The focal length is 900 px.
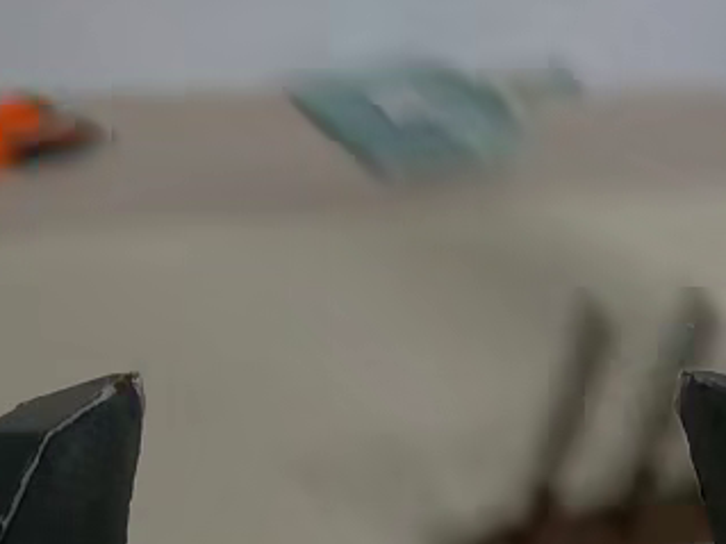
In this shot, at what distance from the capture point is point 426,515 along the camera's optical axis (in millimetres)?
274

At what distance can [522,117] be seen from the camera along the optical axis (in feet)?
2.10

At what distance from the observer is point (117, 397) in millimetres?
95

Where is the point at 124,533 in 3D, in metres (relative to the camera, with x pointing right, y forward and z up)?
(-0.026, 0.095, -0.028)

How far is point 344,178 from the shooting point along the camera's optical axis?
500mm

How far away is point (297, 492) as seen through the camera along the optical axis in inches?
10.74

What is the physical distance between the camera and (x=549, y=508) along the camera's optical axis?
26.5cm

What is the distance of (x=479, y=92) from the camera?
67.5 cm

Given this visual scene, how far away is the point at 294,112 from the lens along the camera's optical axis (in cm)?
57.8

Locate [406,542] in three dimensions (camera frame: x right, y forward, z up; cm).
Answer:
(1.3, 26.3, -8.0)

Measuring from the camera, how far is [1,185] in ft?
1.41

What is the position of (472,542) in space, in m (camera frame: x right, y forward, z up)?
(0.033, 0.267, -0.082)
